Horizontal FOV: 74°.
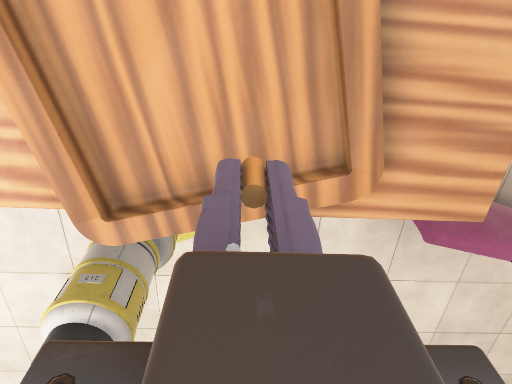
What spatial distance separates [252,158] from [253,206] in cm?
3.0

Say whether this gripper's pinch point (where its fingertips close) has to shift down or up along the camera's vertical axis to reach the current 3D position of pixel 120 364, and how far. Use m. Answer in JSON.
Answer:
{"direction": "down", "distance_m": 0.038}

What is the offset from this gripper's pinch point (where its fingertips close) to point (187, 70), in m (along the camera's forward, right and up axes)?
(0.082, -0.049, 0.082)

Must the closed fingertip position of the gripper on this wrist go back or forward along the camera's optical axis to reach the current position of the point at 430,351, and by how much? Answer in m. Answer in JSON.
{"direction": "back", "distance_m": 0.106}

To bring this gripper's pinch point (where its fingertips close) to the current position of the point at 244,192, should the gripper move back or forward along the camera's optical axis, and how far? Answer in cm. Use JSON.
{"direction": "back", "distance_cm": 2.5}

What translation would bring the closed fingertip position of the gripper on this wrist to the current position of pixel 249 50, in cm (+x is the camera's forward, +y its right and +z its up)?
(7.7, -0.3, 9.4)

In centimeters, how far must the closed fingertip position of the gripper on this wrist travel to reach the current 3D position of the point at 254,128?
11.4

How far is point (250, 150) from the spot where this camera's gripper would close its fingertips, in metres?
0.117

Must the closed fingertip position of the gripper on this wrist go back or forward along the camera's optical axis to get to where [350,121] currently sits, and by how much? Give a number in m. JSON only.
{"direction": "forward", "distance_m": 0.083}

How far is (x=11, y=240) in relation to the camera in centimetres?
119.7

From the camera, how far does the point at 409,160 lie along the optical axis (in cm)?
29.6

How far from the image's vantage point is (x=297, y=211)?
0.123 metres

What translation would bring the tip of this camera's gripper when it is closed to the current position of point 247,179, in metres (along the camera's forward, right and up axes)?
(-0.021, -0.002, -0.003)

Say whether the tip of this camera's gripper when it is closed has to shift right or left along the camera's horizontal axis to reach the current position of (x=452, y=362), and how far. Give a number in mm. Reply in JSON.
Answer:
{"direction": "right", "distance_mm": 37}

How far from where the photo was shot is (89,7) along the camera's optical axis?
0.229 meters

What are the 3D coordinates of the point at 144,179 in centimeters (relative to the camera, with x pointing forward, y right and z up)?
(29.3, -9.7, 1.1)

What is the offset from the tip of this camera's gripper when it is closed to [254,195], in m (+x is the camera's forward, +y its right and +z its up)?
(-0.024, 0.001, -0.010)

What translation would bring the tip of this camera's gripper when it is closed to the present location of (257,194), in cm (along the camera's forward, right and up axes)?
(-2.4, 0.2, -1.0)

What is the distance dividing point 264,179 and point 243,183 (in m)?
0.011
